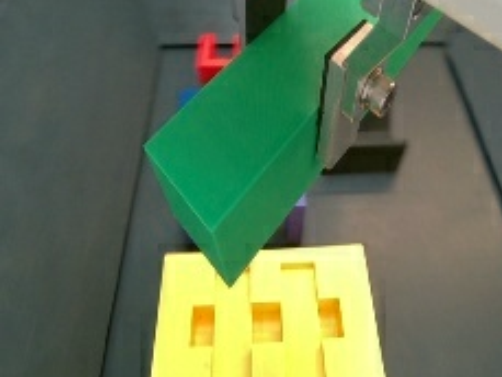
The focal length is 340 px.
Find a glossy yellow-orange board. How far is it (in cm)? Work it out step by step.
Pixel: (286, 358)
Opposite edges: (154, 349), (378, 349)
Size in the image = 378 - 154 = 224 px
Real size ≈ 22.6 cm
Distance from the camera = focal length × real size / size in the image = 340 × 22.6 / 224 = 34.3 cm
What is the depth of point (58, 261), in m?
0.376
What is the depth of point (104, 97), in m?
0.497
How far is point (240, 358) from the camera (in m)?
0.349
